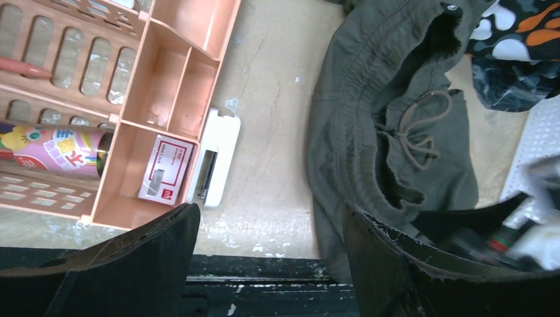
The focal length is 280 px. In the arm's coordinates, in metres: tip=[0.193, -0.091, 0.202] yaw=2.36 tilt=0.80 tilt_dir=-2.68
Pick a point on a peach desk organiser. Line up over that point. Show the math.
Peach desk organiser: at (177, 35)
Where the gripper would land: (226, 171)
Offset right in the picture: about -0.046 m
Offset up in the picture: about 0.118 m
Picture right, in the arm's axes = (cos(yaw), sin(yaw)) = (cos(2.36), sin(2.36)) = (-0.710, 0.704)
Picture up, in the arm's axes = (-sin(yaw), cos(yaw)) = (-0.704, -0.710)
Move = offset right * picture right + offset up * picture up = -0.046 * (-0.710, 0.704) + 0.118 * (-0.704, -0.710) = (-0.050, -0.116) m
Goal = tip + move = (0.193, -0.091) + (-0.050, -0.116) = (0.143, -0.207) m
Distance to move = sqrt((-0.050)^2 + (-0.116)^2) = 0.126 m
Lined up to begin with (within 0.02 m)? 0.126 >= 0.02, so no
